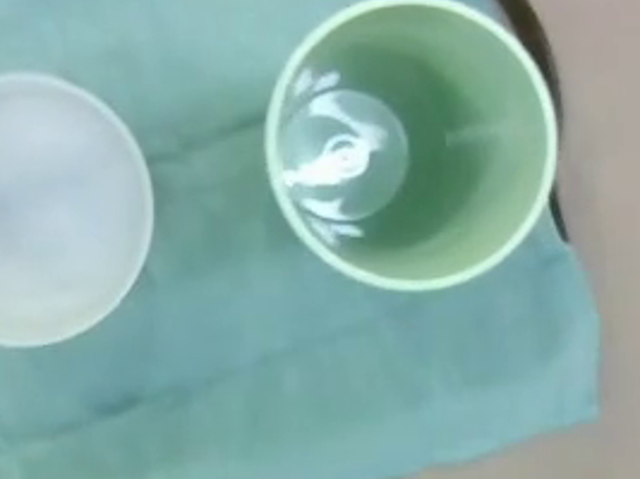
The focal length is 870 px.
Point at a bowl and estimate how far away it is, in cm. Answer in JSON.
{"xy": [20, 209], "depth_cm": 37.9}
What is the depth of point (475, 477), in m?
0.466
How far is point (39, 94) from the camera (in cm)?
36.8
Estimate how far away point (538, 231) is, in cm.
41.0
